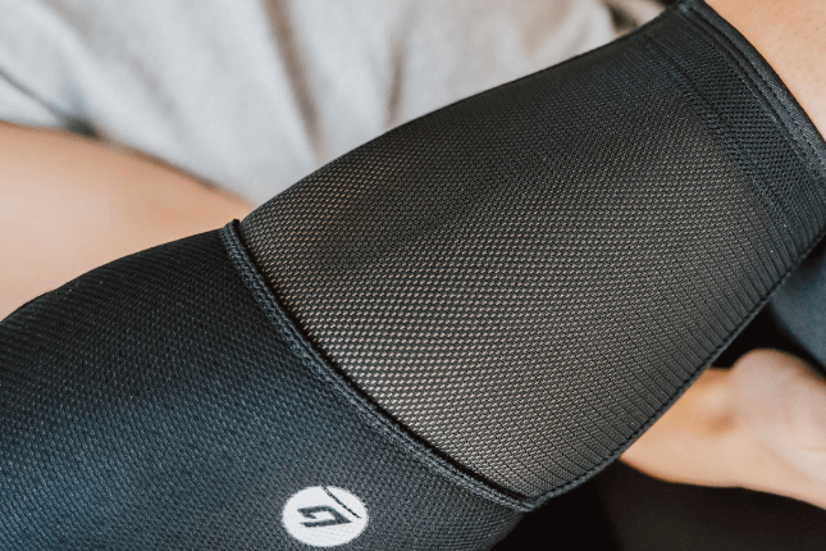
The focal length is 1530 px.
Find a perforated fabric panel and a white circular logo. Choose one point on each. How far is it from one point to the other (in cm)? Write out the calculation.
Perforated fabric panel: at (557, 247), depth ~ 50.3 cm
White circular logo: at (325, 517), depth ~ 50.7 cm
Offset across the image ~ 11.8 cm
Depth offset = 50.7 - 50.3 = 0.4 cm
Total distance = sqrt(offset across the image**2 + depth offset**2) = sqrt(11.8**2 + 0.4**2) = 11.8 cm
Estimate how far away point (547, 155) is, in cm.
51.1
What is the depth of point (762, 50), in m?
0.523
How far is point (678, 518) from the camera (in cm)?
66.1
